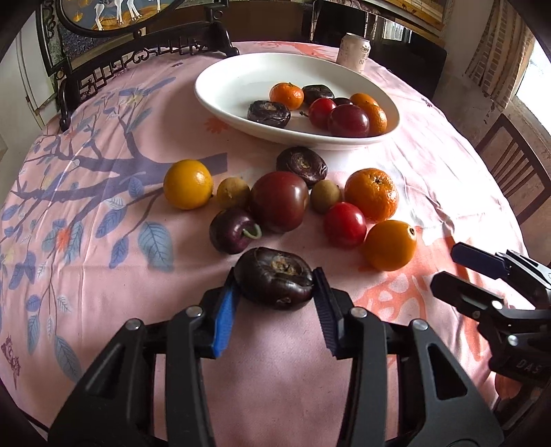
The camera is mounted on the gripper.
Answer true or false: the dark fruit near (272, 278) is to the right of the yellow fruit near (188, 185). Return JSON.
=> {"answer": "true"}
Were the photo reflected across its vertical midline, where would the yellow fruit near (188, 185) end up, right or left? Return JSON.
=> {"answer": "right"}
To slide the pink cloth near (96, 250) away from the centre of the photo, which side of it should I push, right or left? Return JSON.
=> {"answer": "right"}
